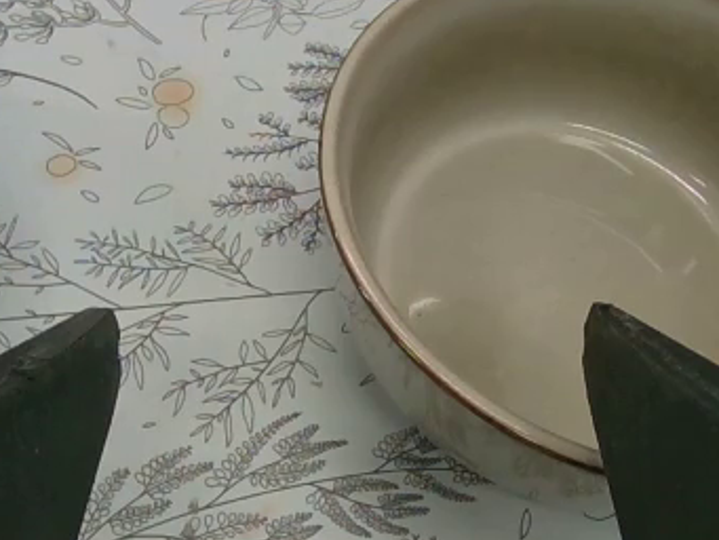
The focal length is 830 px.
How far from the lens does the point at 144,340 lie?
21.9 centimetres

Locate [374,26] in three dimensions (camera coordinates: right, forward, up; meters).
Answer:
(0.003, 0.195, 0.058)

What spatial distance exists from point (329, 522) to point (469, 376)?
0.050 meters

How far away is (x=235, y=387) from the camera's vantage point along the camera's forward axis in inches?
8.50

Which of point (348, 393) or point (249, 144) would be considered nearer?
point (348, 393)

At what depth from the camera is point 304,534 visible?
20.0 cm

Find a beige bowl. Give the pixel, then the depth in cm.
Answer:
(631, 203), 23.5 cm

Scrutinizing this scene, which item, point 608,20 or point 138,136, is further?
point 138,136

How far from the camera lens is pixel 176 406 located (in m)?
0.212

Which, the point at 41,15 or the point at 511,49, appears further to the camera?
the point at 41,15

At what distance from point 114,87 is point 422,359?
0.509 ft

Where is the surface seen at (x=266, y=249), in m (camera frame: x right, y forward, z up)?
(-0.026, 0.236, 0.006)

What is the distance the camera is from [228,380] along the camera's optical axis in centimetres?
21.7

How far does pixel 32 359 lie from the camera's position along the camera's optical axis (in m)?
0.114

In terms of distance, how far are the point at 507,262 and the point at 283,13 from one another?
121mm

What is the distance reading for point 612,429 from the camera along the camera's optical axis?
0.133 metres

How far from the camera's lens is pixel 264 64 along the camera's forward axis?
269mm
